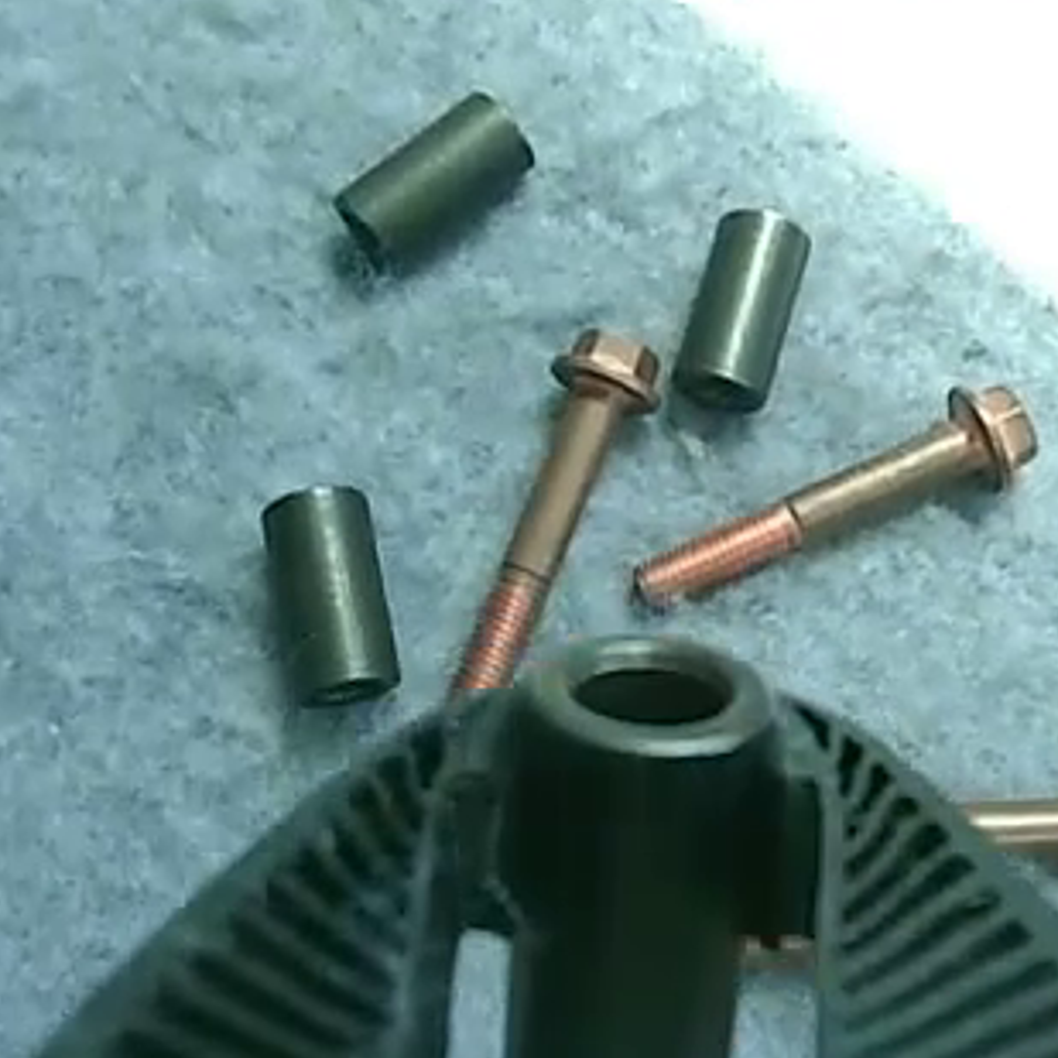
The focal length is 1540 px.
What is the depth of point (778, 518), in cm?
27.0
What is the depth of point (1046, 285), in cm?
29.8
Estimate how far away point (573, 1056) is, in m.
0.12
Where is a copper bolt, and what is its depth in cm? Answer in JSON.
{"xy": [987, 433], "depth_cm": 27.1}
